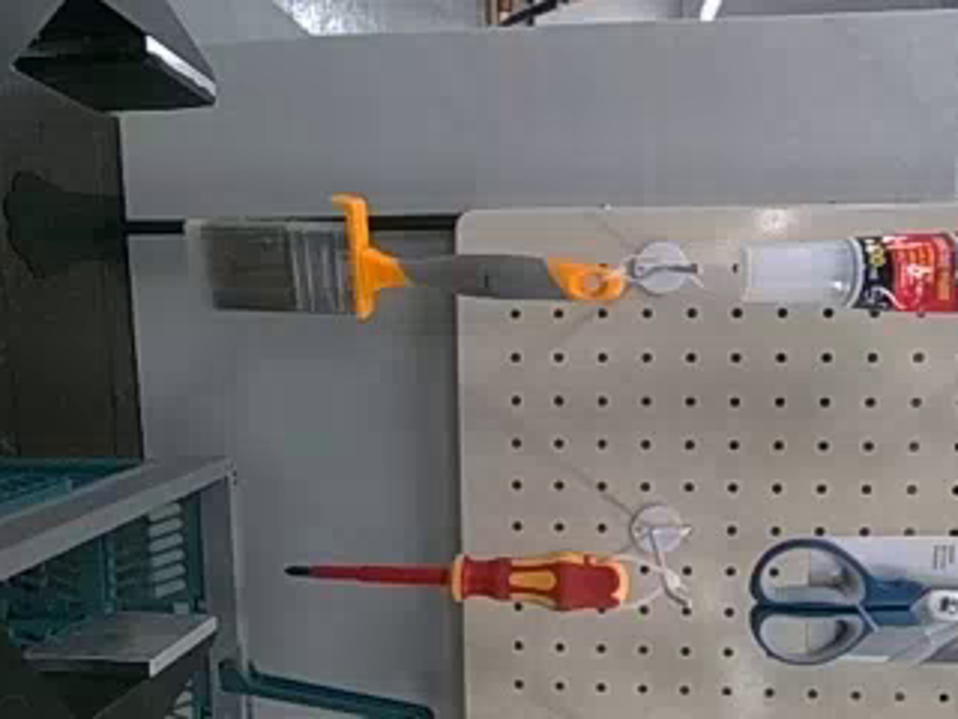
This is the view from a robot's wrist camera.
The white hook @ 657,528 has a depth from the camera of 43.5 cm.
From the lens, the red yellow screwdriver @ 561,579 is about 35.6 cm away.
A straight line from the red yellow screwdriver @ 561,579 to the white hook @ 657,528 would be 10.4 cm long.
